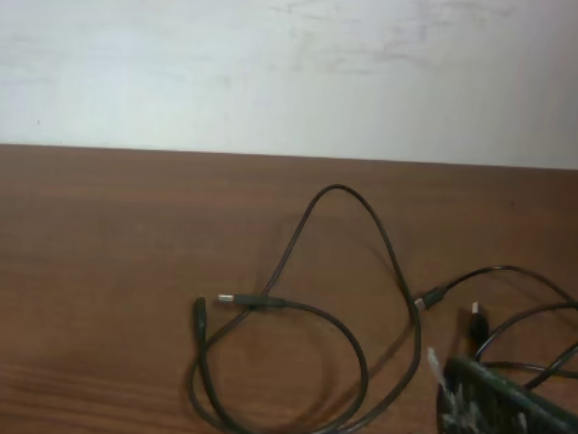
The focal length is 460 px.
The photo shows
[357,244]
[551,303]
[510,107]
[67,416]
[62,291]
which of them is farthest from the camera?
[510,107]

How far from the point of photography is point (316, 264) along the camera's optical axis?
0.424m

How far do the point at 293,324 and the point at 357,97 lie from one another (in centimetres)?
34.7

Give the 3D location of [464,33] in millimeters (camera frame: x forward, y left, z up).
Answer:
(562, -200, 212)

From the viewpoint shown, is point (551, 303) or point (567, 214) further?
point (567, 214)

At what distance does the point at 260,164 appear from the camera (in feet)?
1.986

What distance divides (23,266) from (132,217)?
0.392ft

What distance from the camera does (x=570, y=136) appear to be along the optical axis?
62.4cm

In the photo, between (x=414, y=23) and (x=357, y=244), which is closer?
(x=357, y=244)

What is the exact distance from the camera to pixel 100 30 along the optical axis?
1.807ft

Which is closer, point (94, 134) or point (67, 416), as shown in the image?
point (67, 416)

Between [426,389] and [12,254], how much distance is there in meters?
0.362

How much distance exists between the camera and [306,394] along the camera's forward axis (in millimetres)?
302

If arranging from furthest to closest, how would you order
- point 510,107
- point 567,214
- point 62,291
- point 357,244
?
point 510,107, point 567,214, point 357,244, point 62,291

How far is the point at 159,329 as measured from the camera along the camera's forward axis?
0.338 meters

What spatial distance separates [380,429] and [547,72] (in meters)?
0.486

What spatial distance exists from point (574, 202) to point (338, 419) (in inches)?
16.64

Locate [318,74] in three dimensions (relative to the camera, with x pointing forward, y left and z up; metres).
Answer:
(0.585, -0.036, 0.177)

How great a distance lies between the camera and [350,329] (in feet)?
1.172

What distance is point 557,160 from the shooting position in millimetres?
641

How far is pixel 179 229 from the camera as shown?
0.458 metres

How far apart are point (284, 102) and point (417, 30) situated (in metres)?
0.174

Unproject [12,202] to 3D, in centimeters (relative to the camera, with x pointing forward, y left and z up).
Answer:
(48.2, 31.2, 1.6)
